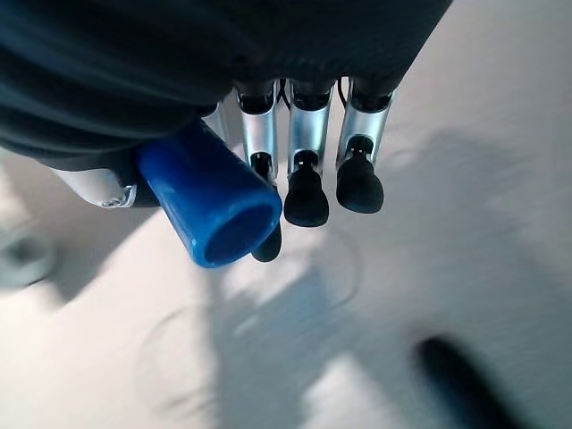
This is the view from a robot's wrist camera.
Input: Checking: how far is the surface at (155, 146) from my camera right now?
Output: It's roughly 9.1 centimetres from the lens.
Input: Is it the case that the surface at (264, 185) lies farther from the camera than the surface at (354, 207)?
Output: No.
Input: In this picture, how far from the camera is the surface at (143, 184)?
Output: 10.4 centimetres, roughly.
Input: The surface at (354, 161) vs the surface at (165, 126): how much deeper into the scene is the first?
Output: Close to 5.8 centimetres.
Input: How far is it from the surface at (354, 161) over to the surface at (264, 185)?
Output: I get 5.8 centimetres.
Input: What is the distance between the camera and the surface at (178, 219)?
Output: The camera is 8.7 centimetres from the surface at (178, 219).
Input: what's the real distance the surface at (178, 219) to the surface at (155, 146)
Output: That's roughly 2.6 centimetres.
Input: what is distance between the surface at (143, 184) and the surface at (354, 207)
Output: Just about 8.6 centimetres.
